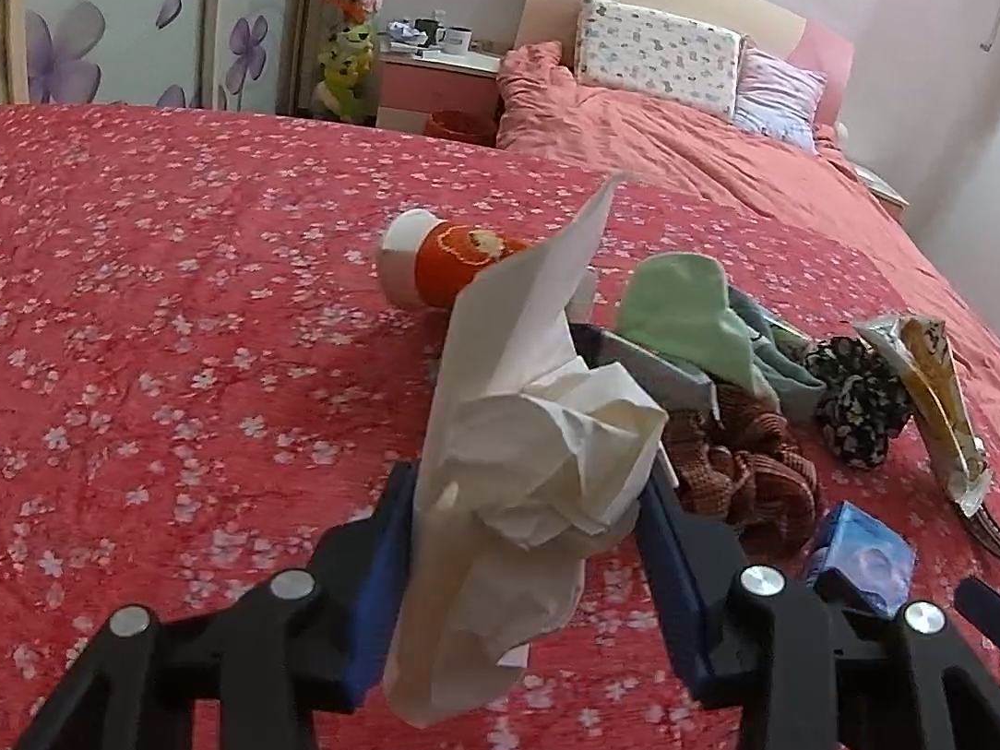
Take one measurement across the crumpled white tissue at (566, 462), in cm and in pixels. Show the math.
Real span ≈ 4.3 cm
Edges: (426, 434), (646, 479)
Apparent span = √((646 - 426)² + (479 - 434)²) = 225 px
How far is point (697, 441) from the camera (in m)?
0.229
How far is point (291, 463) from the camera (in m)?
0.204
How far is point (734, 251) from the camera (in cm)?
46.6
